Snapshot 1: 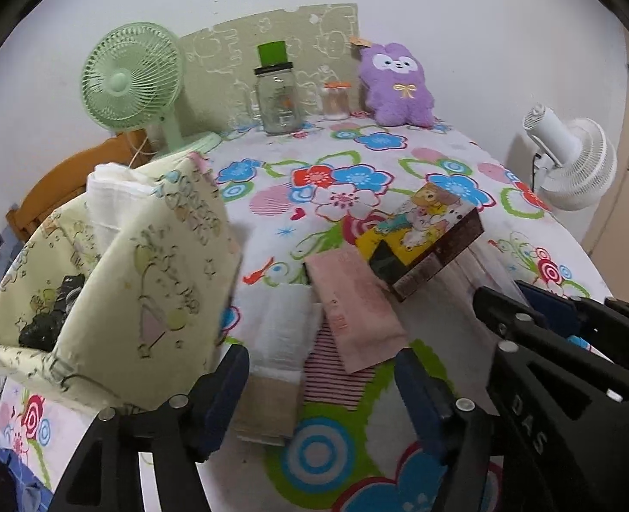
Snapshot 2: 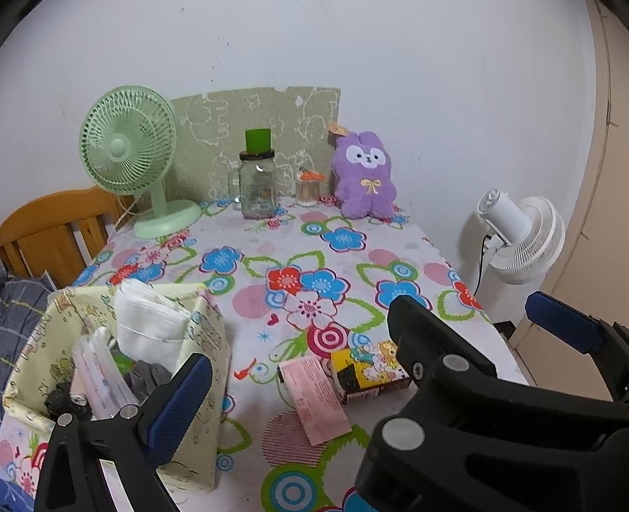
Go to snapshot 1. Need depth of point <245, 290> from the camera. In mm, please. About 188 mm
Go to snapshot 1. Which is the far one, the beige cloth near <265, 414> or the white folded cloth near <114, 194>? The white folded cloth
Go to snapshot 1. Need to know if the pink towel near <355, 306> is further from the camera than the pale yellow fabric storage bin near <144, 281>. Yes
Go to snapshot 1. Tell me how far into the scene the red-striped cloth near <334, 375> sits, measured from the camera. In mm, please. About 133 mm
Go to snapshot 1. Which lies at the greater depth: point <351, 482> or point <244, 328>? Point <244, 328>
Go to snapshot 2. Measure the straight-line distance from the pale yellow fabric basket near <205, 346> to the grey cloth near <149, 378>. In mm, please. About 69 mm
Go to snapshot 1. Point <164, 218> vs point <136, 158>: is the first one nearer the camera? Yes
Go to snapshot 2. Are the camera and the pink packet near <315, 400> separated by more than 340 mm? No
